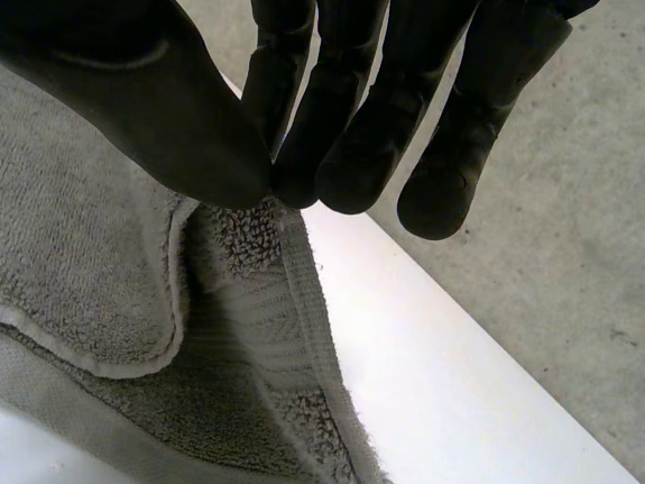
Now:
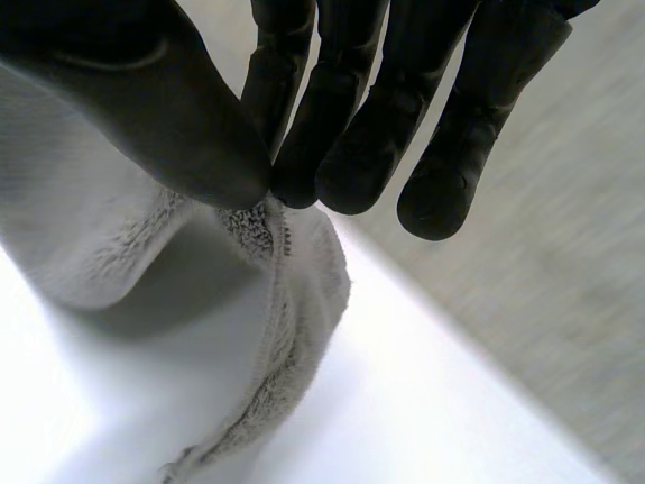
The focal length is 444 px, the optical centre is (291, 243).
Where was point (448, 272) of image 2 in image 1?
[478, 265]
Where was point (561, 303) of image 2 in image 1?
[603, 301]
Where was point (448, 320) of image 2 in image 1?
[475, 318]
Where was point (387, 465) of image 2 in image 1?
[431, 458]
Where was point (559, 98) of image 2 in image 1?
[610, 80]
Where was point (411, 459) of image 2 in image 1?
[455, 455]
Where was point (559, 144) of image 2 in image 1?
[607, 129]
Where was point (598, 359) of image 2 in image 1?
[643, 364]
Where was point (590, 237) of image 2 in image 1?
[639, 229]
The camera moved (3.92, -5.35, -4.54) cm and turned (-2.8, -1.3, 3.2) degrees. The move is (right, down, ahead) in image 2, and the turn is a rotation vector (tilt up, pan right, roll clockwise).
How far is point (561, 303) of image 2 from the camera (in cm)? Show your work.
In image 1: (603, 301)
Lens distortion: small
Corrected for the turn = (603, 301) rotated by (2.8, 1.3, -3.2) degrees = (619, 262)
Shift in x = 619 - 561 = 58 px
Pixels from centre = 619 - 291 = 328 px
Depth = (focal length * move right - pixels from centre * move ahead) / shift = (444 * 3.92 - 328 * (-4.54)) / 58 = (1740.48 - (-1489.12)) / 58 = 3229.6 / 58 = 55.7 cm
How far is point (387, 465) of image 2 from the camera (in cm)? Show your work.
In image 1: (431, 458)
Lens distortion: small
Corrected for the turn = (431, 458) rotated by (2.8, 1.3, -3.2) degrees = (450, 425)
Shift in x = 450 - 387 = 63 px
Pixels from centre = 450 - 291 = 159 px
Depth = (focal length * move right - pixels from centre * move ahead) / shift = (444 * 3.92 - 159 * (-4.54)) / 63 = (1740.48 - (-721.86)) / 63 = 2462.34 / 63 = 39.1 cm
